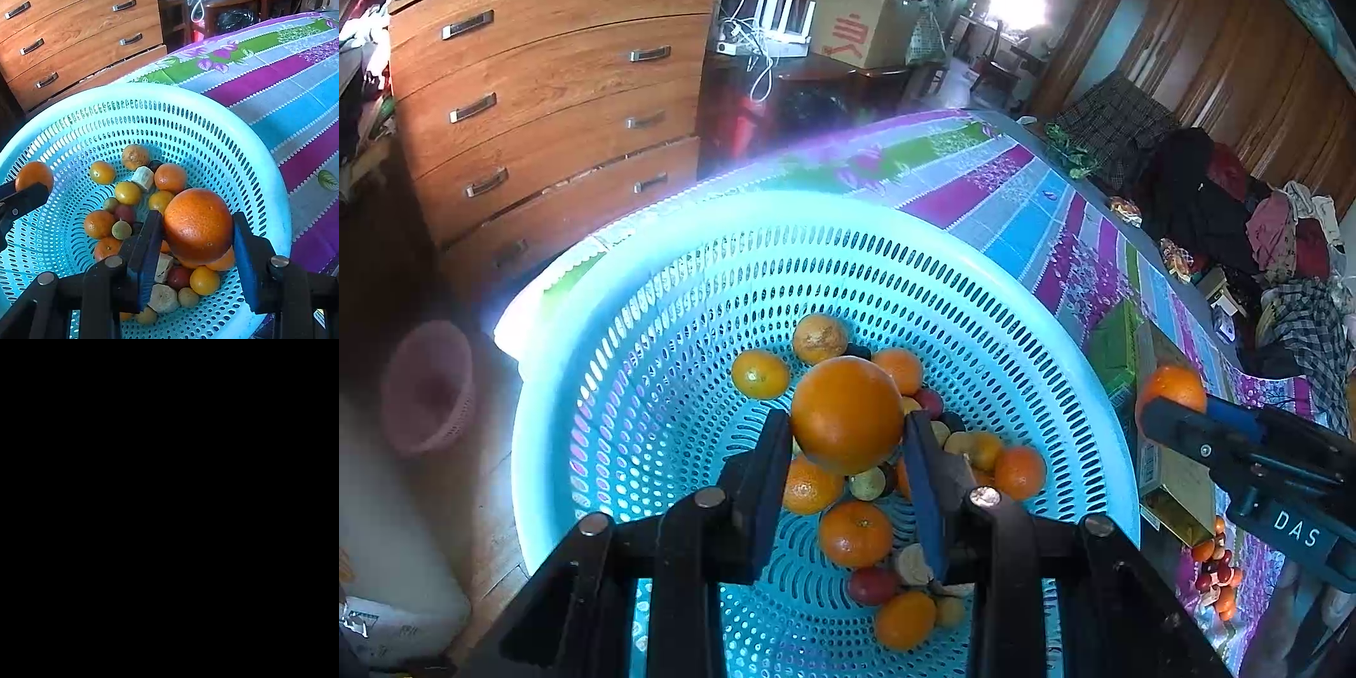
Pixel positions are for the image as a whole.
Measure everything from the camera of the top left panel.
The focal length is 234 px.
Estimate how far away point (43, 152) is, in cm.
27.7
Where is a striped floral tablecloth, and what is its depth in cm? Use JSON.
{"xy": [331, 88], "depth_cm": 46.3}
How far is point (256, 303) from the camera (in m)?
0.065
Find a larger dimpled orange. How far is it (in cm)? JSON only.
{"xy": [198, 224], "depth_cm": 10.5}
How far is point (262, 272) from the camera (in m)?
0.075
